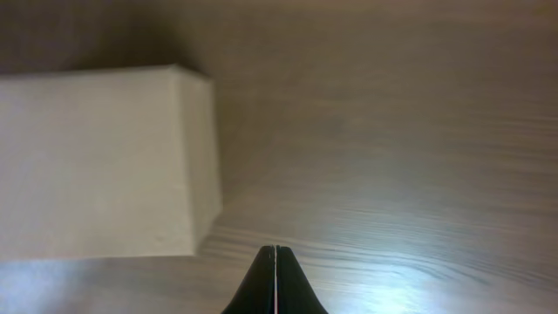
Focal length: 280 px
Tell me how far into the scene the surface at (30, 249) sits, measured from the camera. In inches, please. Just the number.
8.3

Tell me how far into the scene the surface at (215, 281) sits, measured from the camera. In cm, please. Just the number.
32.1

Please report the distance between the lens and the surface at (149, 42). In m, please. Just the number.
0.288

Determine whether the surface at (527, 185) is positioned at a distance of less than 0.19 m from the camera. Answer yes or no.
no

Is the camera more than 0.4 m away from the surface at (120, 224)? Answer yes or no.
no

